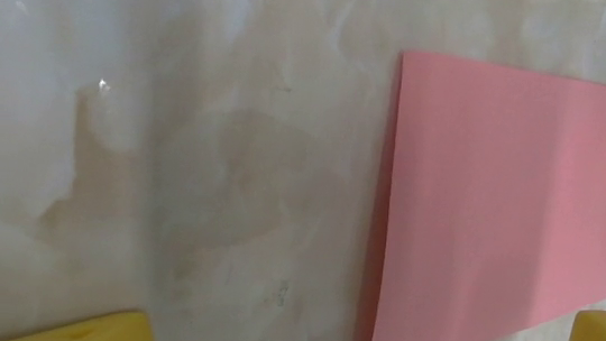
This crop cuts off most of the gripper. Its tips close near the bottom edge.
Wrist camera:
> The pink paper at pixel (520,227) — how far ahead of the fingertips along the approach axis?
Around 6.4 centimeters to go.
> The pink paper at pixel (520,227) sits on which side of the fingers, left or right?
My answer: right.
